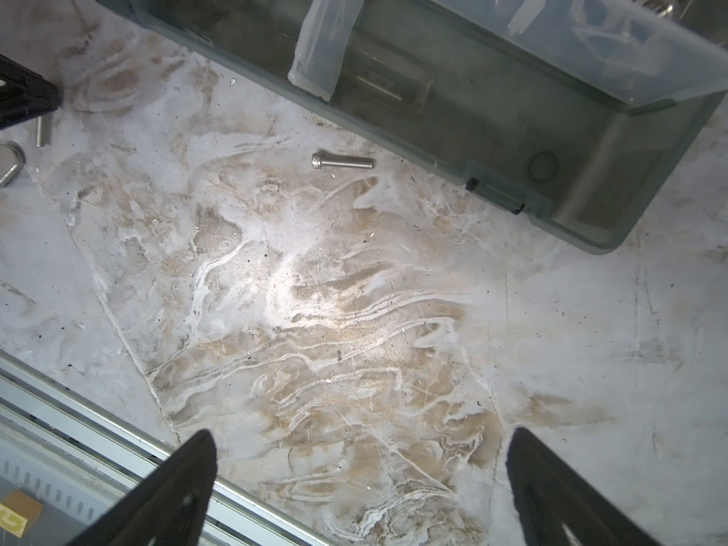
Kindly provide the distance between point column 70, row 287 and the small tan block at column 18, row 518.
The actual distance between point column 70, row 287 and the small tan block at column 18, row 518 is close to 23.0 cm.

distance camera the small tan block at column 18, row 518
The estimated depth of the small tan block at column 18, row 518 from the camera is 28.2 cm.

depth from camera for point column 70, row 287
The camera sees point column 70, row 287 at a depth of 23.0 cm.

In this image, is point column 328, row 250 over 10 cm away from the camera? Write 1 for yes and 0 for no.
1

